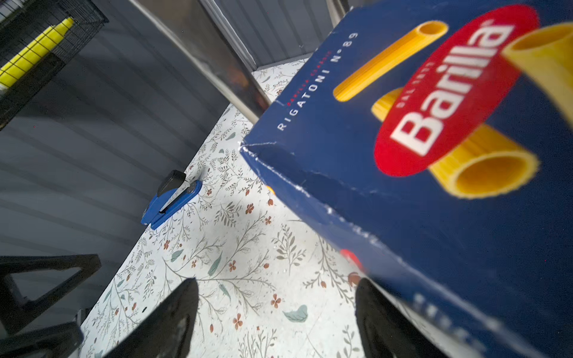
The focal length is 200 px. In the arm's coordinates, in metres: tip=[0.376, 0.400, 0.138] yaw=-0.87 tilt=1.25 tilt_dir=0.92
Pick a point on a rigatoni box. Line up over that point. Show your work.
Rigatoni box: at (403, 155)
Going straight down, the gripper lands at: (350, 321)
Error right in the picture ≈ 0.069 m
Error up in the picture ≈ 0.032 m
Picture right, in the arm's axes = (cos(yaw), sin(yaw)) = (cos(-0.87), sin(-0.87)) = (0.645, -0.764)
Picture up, in the arm's axes = (-sin(yaw), cos(yaw)) = (0.764, 0.645)
Move = error right × picture right + error up × picture up = 0.069 × (0.645, -0.764) + 0.032 × (0.764, 0.645) = (0.069, -0.032) m
New position = tip + move = (0.376, 0.400) + (0.069, -0.032) = (0.445, 0.368) m
Distance to move = √(0.069² + (-0.032)²) = 0.076 m
Already lined up (within 0.02 m)? 0.076 ≥ 0.02, so no
